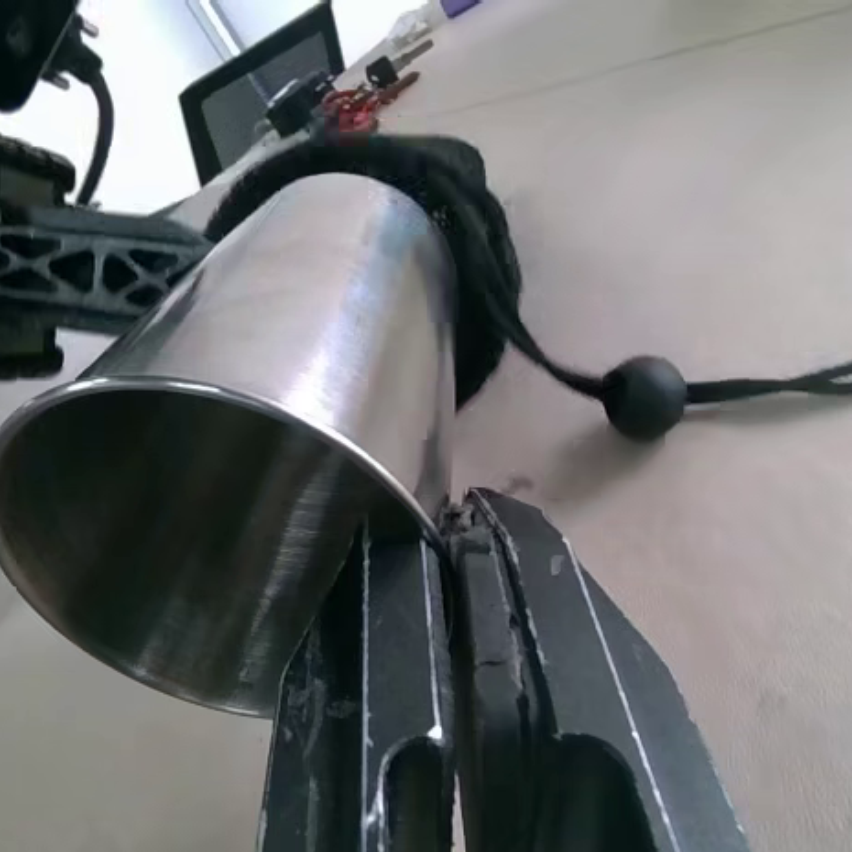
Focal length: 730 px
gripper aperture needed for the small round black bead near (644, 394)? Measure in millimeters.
approximately 16 millimeters
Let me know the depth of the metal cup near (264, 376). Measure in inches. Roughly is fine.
approximately 3 inches
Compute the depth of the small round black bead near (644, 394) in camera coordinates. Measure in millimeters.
approximately 142 millimeters
